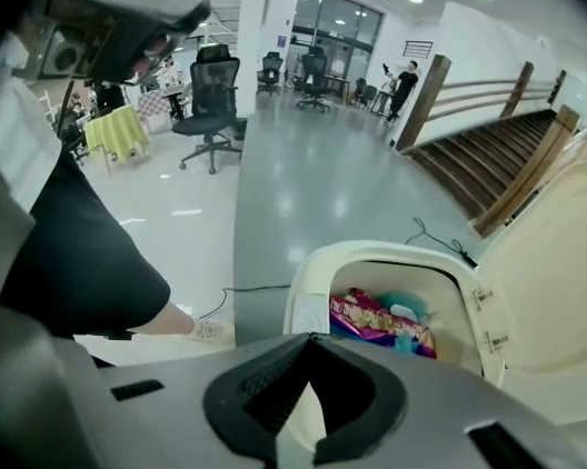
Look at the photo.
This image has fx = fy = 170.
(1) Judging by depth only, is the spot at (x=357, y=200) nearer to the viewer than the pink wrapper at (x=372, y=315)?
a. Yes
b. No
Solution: b
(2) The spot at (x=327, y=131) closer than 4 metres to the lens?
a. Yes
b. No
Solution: a
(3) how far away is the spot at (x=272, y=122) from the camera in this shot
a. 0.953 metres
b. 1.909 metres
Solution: b
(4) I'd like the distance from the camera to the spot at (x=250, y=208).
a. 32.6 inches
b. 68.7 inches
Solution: a
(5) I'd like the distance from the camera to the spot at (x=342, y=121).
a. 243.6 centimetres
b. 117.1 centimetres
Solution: a
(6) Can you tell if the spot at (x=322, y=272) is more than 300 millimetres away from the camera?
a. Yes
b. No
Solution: b
